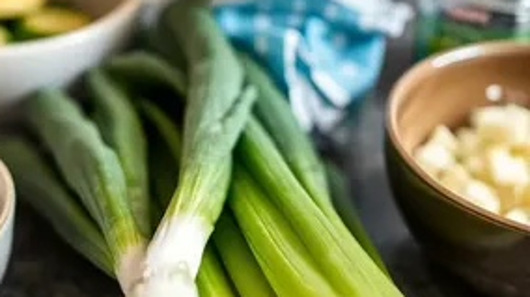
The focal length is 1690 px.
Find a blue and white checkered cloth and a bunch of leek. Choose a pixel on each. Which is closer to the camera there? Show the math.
Blue and white checkered cloth: at (314, 38), depth: about 88.1 cm
Bunch of leek: at (167, 277), depth: about 70.8 cm
Compare the depths: 70.8 < 88.1
Closer to the camera: bunch of leek
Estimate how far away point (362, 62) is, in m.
0.900
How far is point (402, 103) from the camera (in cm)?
82.8
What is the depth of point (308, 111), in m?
0.880
